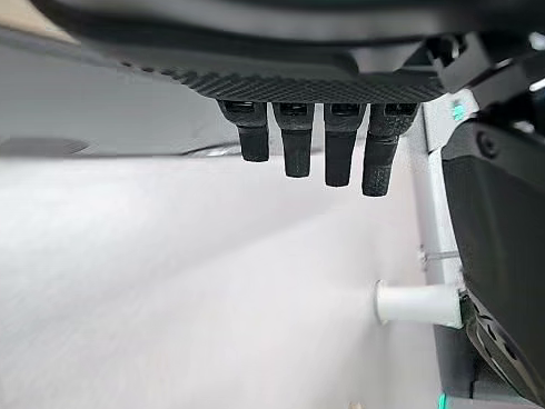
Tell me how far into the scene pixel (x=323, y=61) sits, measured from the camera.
6.0 centimeters
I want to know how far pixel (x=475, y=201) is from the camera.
6.7 centimeters
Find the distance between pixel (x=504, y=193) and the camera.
5.9 centimeters
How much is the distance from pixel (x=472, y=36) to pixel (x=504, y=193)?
2.9 centimeters
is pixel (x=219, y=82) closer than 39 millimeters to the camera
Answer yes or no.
no
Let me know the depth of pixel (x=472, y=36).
5.1 centimeters
